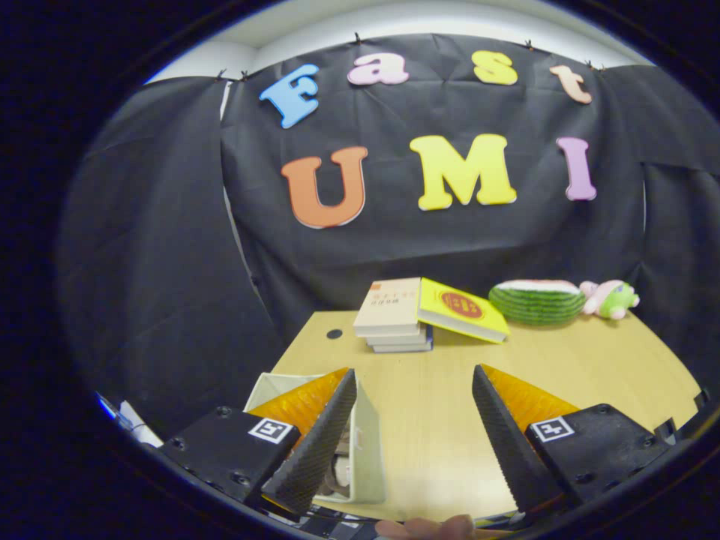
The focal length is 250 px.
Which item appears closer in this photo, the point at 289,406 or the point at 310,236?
the point at 289,406

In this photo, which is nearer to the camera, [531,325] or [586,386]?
[586,386]

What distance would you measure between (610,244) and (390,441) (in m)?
1.115

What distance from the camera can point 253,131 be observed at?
2.631 ft

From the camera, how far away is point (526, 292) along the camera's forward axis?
0.546m

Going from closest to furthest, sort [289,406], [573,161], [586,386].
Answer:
1. [289,406]
2. [586,386]
3. [573,161]

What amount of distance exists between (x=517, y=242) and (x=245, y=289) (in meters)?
1.102

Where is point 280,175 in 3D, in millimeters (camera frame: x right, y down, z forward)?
(-325, -411, 852)

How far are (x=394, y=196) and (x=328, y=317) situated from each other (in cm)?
53.4

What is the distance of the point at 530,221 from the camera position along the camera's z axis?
2.234 feet

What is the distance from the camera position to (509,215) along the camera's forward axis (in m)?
0.700

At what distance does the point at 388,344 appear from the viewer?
599 millimetres

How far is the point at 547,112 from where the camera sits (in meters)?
0.509

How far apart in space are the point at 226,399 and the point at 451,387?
92.4 cm

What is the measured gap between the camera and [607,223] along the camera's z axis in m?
0.581

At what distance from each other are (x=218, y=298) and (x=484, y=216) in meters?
1.051

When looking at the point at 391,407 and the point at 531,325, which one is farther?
the point at 531,325

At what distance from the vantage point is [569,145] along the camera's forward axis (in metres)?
0.530

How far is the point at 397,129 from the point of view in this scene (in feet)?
2.265

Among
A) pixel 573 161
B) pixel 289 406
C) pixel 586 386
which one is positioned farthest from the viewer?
pixel 573 161

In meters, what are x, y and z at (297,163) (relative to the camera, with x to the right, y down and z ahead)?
(-0.253, -0.448, 0.819)

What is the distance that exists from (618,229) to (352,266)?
1123 millimetres

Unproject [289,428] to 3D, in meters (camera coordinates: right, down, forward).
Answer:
(-0.033, 0.070, 0.076)
